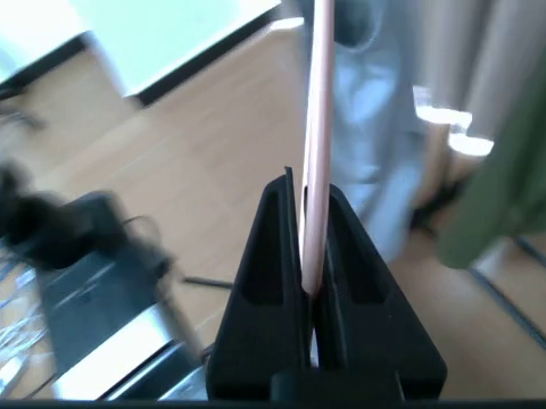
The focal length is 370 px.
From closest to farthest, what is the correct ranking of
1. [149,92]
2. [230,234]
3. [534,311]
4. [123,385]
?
1. [123,385]
2. [534,311]
3. [230,234]
4. [149,92]

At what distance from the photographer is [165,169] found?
1.589 m

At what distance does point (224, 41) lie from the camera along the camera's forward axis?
70.93 inches

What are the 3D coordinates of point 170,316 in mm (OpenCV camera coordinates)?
(-116, 127, 417)

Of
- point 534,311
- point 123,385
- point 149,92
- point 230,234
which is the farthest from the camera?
point 149,92

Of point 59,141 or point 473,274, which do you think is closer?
point 473,274

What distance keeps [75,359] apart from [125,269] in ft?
0.365

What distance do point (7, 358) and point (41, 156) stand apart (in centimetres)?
105.9

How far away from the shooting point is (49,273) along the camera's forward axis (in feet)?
1.571

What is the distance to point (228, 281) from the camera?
122.9 cm

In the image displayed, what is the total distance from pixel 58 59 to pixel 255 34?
143.2 centimetres

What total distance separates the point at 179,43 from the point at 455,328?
165.9cm

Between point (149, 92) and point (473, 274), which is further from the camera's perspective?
point (149, 92)

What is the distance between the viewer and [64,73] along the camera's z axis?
2.284m

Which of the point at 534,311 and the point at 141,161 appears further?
the point at 141,161

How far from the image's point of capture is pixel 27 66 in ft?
7.525

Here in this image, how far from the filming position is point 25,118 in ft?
6.793

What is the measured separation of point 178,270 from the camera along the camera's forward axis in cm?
131.2

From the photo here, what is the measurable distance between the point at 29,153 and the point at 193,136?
1.045 m

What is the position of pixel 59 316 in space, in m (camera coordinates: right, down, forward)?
(-0.261, 0.137, 0.448)

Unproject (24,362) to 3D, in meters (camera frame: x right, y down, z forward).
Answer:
(-0.871, 0.556, 1.279)

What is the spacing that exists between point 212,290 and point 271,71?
37.57 inches

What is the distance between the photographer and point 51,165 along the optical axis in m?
1.877
